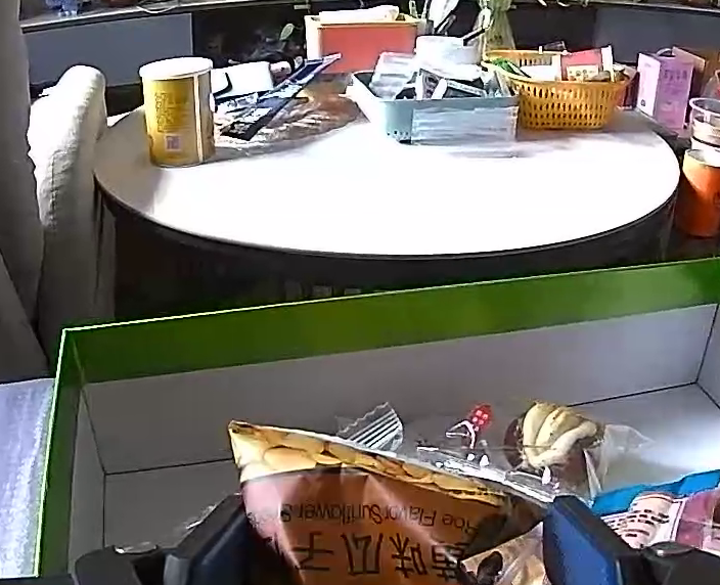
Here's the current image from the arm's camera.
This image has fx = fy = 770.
| the point at x=390, y=110 or the point at x=705, y=50 farther away | the point at x=705, y=50 |
| can see the round white table | yes |
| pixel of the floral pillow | not in view |
| sensor-to-point at x=651, y=61 distance | 235.2 centimetres |
| green-rimmed white box (x, y) | x=397, y=310 |
| farther item, the point at x=166, y=567 vs the orange sunflower-seed bag at x=387, y=550 | the orange sunflower-seed bag at x=387, y=550 |
